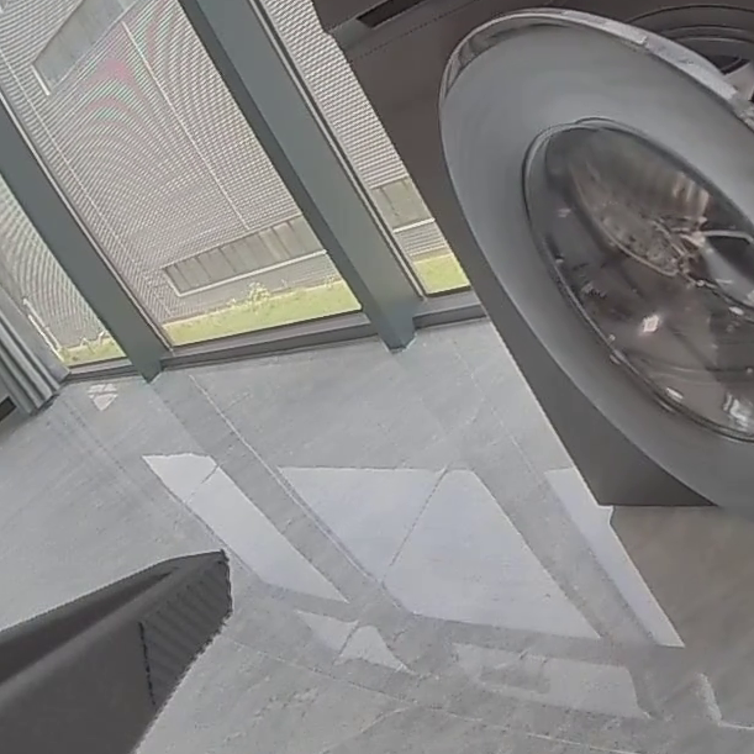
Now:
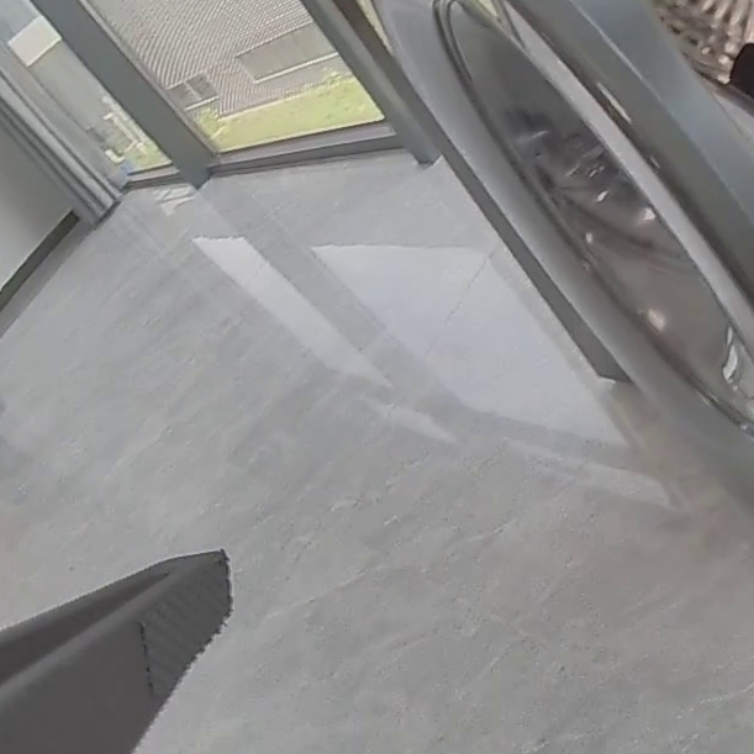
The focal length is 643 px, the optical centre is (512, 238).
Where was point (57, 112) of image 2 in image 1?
[2, 295]
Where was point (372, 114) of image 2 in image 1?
[345, 305]
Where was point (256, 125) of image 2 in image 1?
[212, 323]
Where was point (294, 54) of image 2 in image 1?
[266, 247]
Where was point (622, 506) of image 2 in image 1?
[640, 611]
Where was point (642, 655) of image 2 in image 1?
[686, 734]
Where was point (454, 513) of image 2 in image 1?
[472, 646]
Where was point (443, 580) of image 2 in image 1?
[469, 709]
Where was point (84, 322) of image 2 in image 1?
[25, 506]
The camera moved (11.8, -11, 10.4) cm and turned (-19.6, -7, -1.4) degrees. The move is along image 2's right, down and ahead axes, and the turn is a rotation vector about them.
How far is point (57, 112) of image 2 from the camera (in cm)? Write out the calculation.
Same point in image 1: (2, 295)
Lens distortion: too large to triangulate
Depth ≈ 300.0 cm
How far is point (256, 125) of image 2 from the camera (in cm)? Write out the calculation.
Same point in image 1: (212, 323)
Lens distortion: too large to triangulate
Depth ≈ 219.9 cm
